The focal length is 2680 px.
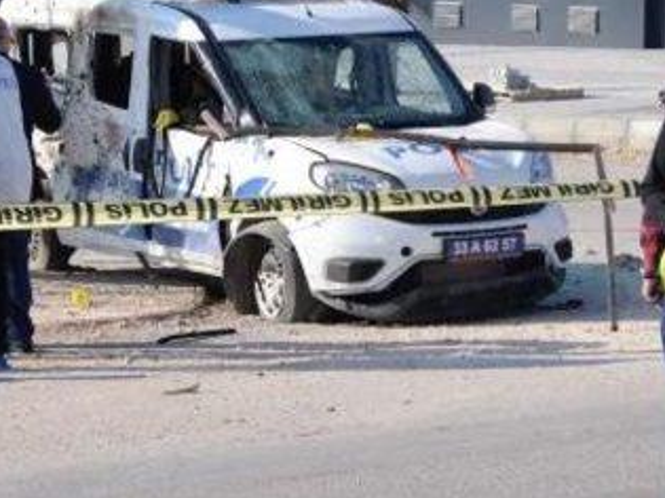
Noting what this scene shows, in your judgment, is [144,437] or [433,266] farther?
[433,266]

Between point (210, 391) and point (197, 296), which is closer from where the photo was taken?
point (210, 391)

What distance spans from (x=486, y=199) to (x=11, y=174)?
2579 mm

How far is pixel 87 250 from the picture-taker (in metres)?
16.9

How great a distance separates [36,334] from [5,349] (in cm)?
150

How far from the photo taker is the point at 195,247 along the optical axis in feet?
50.2

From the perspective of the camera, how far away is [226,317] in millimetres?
15093

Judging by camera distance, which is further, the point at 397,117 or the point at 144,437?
the point at 397,117

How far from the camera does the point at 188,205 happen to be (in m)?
13.7

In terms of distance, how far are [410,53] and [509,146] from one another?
136 centimetres

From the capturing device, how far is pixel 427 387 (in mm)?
12513

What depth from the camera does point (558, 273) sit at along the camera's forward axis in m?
14.8

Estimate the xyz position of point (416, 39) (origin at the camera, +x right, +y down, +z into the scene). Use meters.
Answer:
(0.50, -1.24, 15.84)

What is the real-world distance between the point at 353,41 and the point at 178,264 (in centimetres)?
165

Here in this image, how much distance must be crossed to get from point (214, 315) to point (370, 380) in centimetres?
273

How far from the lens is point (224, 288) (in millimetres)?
15556

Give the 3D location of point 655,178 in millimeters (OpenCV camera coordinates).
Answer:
(1050, -230, 8687)

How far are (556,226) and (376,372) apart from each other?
219 centimetres

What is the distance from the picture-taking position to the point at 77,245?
1669 cm

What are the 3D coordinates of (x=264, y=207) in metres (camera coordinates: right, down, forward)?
(-0.34, -0.21, 13.73)

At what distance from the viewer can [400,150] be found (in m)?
14.6
